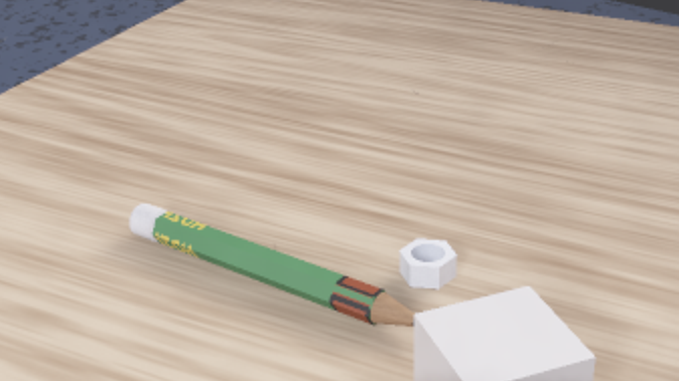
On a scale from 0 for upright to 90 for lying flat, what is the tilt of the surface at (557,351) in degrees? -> 90°
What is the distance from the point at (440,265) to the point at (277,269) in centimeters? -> 4.1 cm
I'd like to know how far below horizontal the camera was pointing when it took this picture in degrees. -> 29°
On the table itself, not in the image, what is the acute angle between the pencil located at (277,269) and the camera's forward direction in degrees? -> 53°
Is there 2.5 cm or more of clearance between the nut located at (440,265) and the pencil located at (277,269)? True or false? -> false
